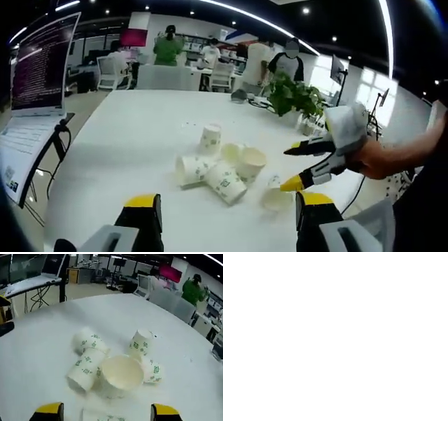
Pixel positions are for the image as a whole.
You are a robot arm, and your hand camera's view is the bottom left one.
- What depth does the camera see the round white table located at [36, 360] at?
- 25.0 cm
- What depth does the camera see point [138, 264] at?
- 421.7 cm
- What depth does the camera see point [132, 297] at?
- 98.9 cm
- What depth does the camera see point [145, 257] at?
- 394.9 cm
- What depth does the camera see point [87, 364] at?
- 20.7 cm
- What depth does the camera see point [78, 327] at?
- 41.1 cm
